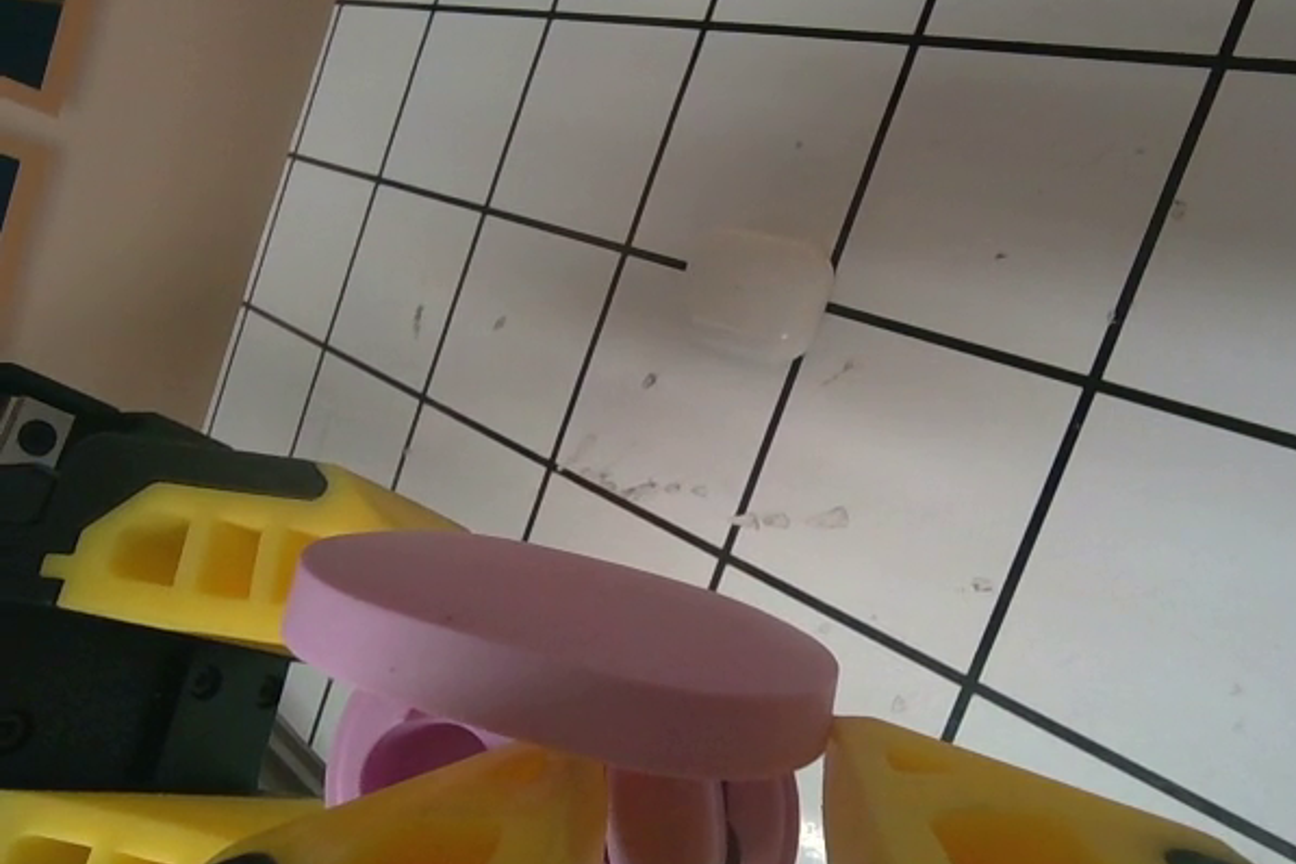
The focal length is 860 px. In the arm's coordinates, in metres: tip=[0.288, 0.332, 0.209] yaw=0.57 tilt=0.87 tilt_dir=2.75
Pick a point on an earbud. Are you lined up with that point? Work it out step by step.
Earbud: at (669, 843)
Going straight down, the gripper lands at: (718, 764)
Offset right in the image ~ -0.005 m
Offset up in the image ~ -0.008 m
Image right, in the arm's axes = (cos(yaw), sin(yaw)) = (cos(0.57), sin(0.57)) = (0.842, 0.540)
Image up, in the arm's axes = (-sin(yaw), cos(yaw)) = (-0.540, 0.842)
Move = offset right * image right + offset up * image up = -0.005 * (0.842, 0.540) + (-0.008) * (-0.540, 0.842) = (0.000, -0.009) m
Target = tip + move = (0.288, 0.332) + (0.000, -0.009) = (0.288, 0.323) m
Distance to move = sqrt(0.000**2 + (-0.009)**2) = 0.009 m
Lined up (within 0.02 m)? 0.009 < 0.02, so yes
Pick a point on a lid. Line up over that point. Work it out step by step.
Lid: at (565, 648)
Going straight down, the gripper lands at: (718, 764)
Offset right in the image ~ 0.002 m
Offset up in the image ~ 0.013 m
Image right, in the arm's axes = (cos(yaw), sin(yaw)) = (cos(0.57), sin(0.57)) = (0.842, 0.540)
Image up, in the arm's axes = (-sin(yaw), cos(yaw)) = (-0.540, 0.842)
Move = offset right * image right + offset up * image up = 0.002 * (0.842, 0.540) + 0.013 * (-0.540, 0.842) = (-0.005, 0.012) m
Target = tip + move = (0.288, 0.332) + (-0.005, 0.012) = (0.283, 0.344) m
Distance to move = sqrt((-0.005)**2 + 0.012**2) = 0.013 m
Lined up before the move (within 0.02 m)? 0.013 < 0.02, so yes
